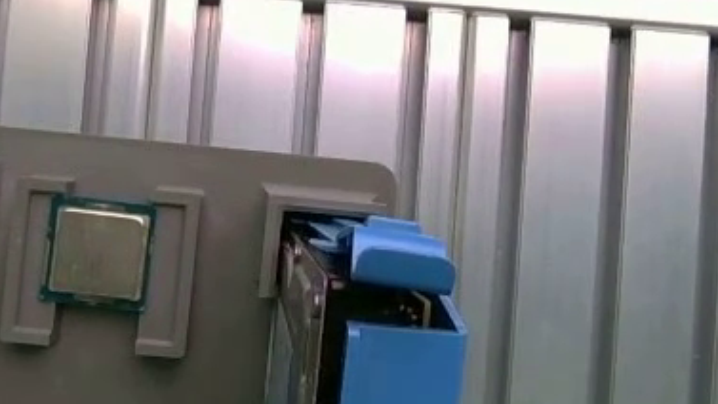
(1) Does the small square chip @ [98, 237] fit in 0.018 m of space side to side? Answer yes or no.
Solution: no
